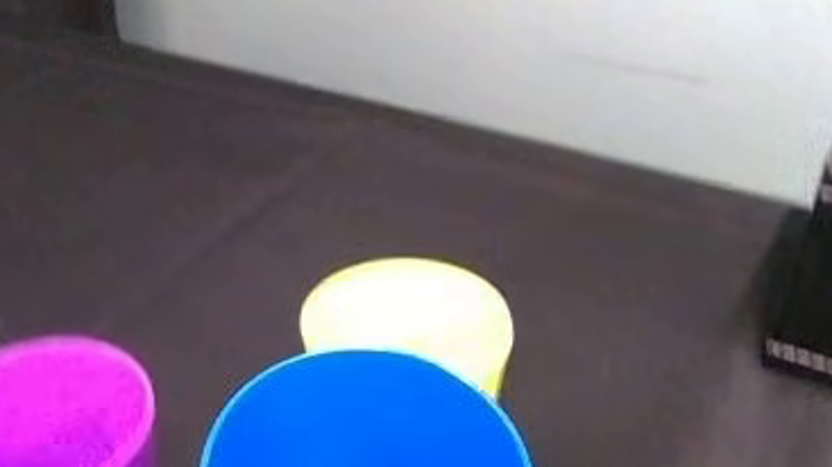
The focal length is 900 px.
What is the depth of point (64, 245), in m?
0.47
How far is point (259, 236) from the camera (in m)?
0.47
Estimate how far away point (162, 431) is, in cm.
35.2
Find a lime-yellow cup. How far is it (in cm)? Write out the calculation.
Location: (425, 307)
Opposite edges: (311, 290), (511, 339)
Size in pixels = √((511 - 311)² + (339 - 290)²) = 206 px
Physical size ≈ 6.6 cm
Depth = focal length × physical size / size in pixels = 900 × 6.6 / 206 = 28.8 cm
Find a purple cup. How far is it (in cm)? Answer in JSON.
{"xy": [32, 440], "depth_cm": 27.5}
